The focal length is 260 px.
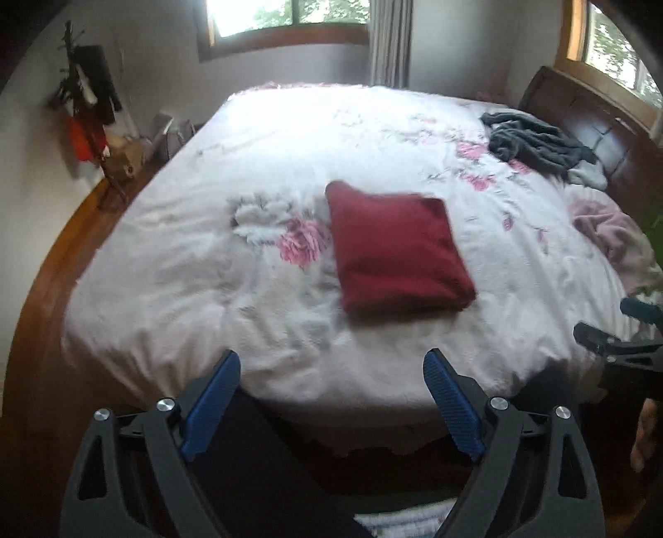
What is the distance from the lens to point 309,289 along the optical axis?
1.362ft

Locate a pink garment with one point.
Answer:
[609,231]

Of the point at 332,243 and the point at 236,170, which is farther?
the point at 236,170

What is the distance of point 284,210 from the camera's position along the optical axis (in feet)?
1.718

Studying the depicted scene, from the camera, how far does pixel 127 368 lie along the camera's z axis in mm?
318

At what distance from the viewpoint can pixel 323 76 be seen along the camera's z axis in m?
1.560

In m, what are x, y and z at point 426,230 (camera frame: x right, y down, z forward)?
(0.194, -0.106, 0.492)

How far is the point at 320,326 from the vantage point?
0.379 metres

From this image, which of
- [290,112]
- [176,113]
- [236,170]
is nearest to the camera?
[236,170]

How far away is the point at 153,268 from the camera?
432 mm

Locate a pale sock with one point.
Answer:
(588,176)

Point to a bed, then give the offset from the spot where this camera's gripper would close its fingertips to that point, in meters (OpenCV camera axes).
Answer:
[289,137], offset (-0.147, -0.546, 0.658)

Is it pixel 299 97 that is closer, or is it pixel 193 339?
pixel 193 339

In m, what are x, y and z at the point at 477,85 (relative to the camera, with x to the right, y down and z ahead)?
(1.237, -1.675, 1.408)

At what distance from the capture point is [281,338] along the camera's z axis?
366 mm

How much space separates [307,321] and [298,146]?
624mm

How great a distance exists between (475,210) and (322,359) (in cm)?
51.2

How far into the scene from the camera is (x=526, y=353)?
1.109 feet

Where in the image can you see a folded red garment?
[397,248]

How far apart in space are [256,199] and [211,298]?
0.876 ft

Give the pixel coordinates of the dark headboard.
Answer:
(600,137)

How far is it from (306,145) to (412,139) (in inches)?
15.50
